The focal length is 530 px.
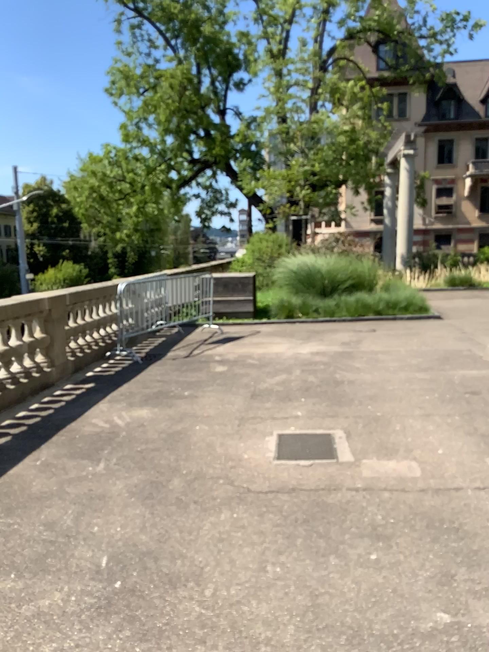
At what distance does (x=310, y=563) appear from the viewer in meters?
2.52

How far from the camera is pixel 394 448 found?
3760 millimetres

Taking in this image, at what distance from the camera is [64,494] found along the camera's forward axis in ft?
11.2

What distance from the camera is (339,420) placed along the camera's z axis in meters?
4.42

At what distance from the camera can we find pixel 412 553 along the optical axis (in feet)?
8.36

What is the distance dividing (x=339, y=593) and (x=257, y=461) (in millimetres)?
1502

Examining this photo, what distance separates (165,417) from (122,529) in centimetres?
191

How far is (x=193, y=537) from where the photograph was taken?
2.80 meters

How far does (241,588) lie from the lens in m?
2.36

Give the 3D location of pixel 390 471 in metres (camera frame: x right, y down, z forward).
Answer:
(0.94, 0.98, 3.42)

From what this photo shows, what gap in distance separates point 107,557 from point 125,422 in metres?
2.13

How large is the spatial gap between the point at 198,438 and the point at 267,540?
160 cm

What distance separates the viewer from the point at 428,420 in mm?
4234

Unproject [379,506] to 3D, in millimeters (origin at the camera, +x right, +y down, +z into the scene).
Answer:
(764, 1056, 2998)

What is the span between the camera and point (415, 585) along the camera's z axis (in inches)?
90.7

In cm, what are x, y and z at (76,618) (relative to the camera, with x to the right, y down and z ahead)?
(-70, 125, 222)
